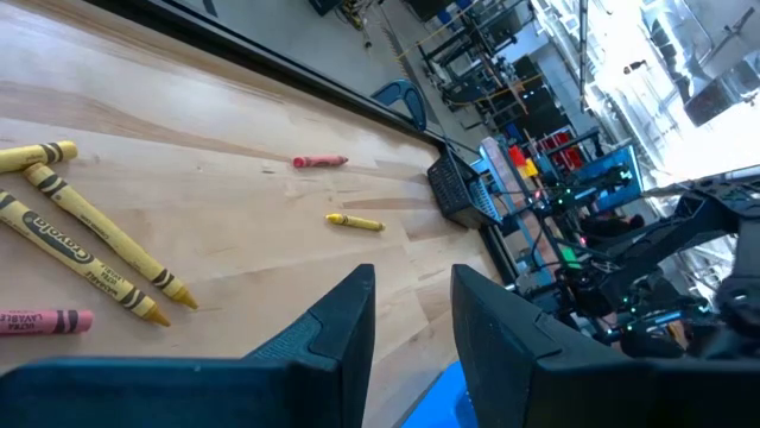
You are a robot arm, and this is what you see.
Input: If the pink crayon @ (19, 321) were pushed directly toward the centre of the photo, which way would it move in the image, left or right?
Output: right
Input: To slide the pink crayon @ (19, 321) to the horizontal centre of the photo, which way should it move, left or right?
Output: right
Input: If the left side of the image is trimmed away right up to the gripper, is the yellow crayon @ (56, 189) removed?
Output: yes
